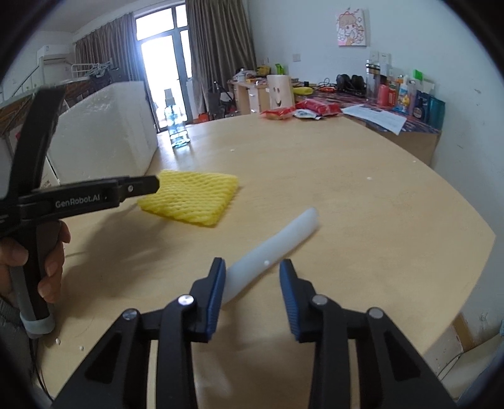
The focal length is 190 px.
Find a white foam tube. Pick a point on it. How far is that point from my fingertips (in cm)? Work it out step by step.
Where the fingertips would meet: at (253, 267), depth ≈ 12.9 cm
White foam tube: at (277, 243), depth ≈ 14.4 cm
Ahead = object depth - fingertip depth = 14.4 - 12.9 = 1.5 cm
Right of the fingertips ≈ 1.8 cm
Down from the fingertips ≈ -1.4 cm
Total distance = √(ahead² + right² + down²) = √(1.5² + 1.8² + (-1.4)²) = 2.7 cm
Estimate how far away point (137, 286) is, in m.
0.134
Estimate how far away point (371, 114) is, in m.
0.475
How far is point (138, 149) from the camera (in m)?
0.251
